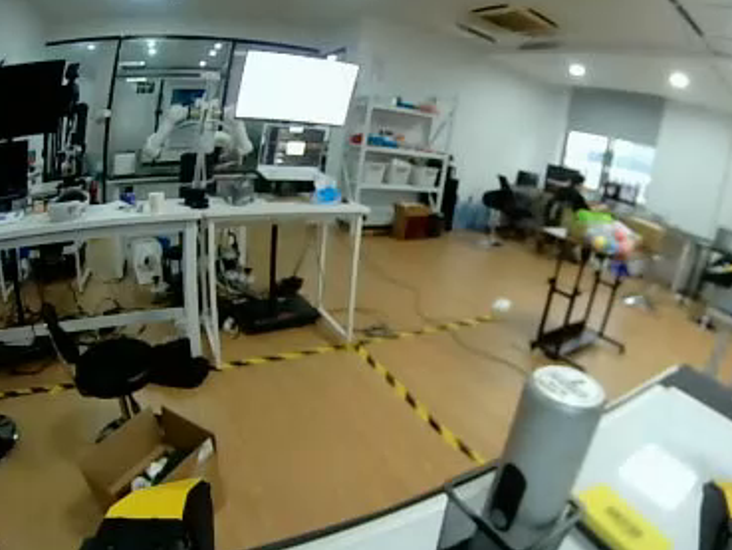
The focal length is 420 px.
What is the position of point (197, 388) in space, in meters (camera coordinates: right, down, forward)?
(-0.778, 0.480, 1.740)

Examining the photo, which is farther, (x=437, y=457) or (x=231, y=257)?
(x=231, y=257)

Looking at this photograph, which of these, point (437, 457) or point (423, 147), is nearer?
point (437, 457)

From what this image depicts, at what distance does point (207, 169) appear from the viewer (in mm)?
2634

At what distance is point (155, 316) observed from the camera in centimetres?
202.7

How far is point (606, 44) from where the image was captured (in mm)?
3326

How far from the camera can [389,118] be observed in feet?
15.470

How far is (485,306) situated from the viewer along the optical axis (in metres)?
2.973

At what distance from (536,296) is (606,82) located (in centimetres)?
318.6

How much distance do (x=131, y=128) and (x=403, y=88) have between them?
3496 millimetres

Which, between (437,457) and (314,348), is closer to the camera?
(437,457)

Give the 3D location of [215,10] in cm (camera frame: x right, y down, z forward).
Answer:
(-201.9, -316.6, 416.3)

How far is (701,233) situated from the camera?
3498 mm

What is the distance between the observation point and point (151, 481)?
40.36 inches

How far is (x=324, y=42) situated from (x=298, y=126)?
3822mm

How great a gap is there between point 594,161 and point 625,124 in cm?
67.1

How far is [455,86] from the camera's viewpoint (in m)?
4.806
